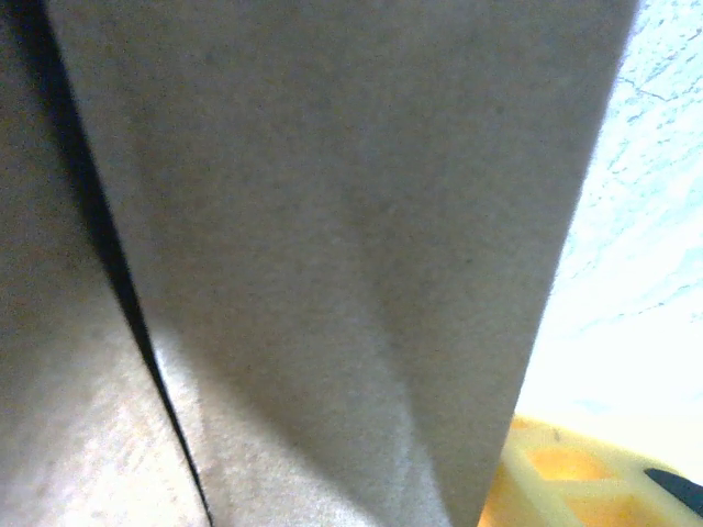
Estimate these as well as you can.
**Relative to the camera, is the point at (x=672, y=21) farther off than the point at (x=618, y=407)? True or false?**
false

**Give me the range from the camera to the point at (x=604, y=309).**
18.2 cm

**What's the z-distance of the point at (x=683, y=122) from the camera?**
14.0 cm

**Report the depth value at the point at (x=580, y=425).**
21.7 cm

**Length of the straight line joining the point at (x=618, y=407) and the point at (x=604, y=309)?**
5.9 cm

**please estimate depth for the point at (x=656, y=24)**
13.0 cm

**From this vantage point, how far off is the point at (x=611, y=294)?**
17.8 cm

